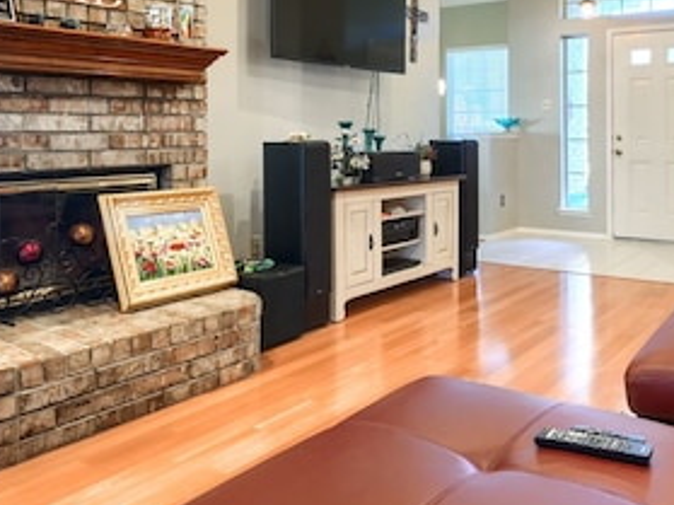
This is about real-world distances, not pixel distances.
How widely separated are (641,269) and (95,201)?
144 inches

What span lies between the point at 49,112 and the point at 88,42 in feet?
1.06

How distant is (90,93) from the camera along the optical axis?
2858 millimetres

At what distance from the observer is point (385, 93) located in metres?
4.69

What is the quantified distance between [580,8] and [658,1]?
2.45 ft

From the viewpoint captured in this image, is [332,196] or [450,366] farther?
[332,196]

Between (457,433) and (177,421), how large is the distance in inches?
57.4

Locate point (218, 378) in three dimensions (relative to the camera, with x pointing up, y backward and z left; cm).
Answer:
(-48, -287, 43)

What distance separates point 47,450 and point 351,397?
3.26 feet

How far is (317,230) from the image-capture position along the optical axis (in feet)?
11.6

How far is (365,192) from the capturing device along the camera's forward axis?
382 cm

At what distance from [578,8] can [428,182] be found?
328cm

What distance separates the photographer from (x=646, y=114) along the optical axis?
5.84 metres

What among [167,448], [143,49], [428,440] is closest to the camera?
[428,440]

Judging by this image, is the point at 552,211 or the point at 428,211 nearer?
the point at 428,211

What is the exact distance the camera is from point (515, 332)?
337 cm

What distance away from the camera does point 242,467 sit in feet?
7.24

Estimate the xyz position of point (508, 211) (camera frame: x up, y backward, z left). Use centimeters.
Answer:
(44, -688, -185)

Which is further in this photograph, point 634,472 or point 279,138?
point 279,138

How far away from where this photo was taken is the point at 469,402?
4.94 ft

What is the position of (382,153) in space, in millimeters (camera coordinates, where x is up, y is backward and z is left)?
(604, -3992, -296)

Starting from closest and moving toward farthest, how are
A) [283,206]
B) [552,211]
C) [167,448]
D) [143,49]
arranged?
[167,448], [143,49], [283,206], [552,211]

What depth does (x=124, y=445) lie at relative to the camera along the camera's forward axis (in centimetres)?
242
